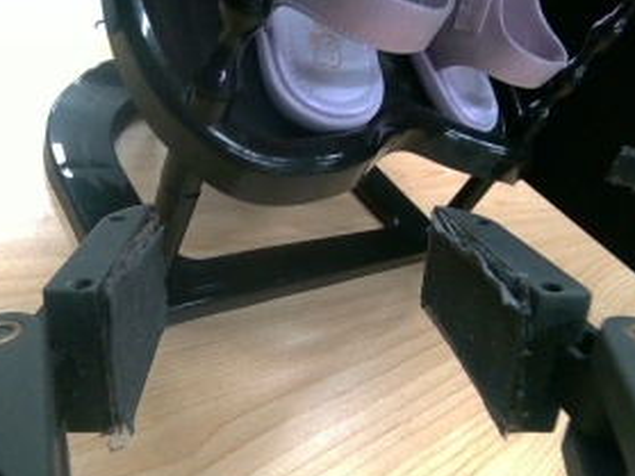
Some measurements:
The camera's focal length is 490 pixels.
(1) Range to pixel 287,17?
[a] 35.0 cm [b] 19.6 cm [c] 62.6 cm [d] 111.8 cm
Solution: b
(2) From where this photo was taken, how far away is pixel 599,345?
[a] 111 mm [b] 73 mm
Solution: b
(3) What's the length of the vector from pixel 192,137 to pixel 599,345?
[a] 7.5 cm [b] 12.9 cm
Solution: b
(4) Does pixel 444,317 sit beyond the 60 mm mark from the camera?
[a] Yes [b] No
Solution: a
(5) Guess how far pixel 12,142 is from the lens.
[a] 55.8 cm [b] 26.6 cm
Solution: b
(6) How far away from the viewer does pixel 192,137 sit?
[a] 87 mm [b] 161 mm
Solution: b
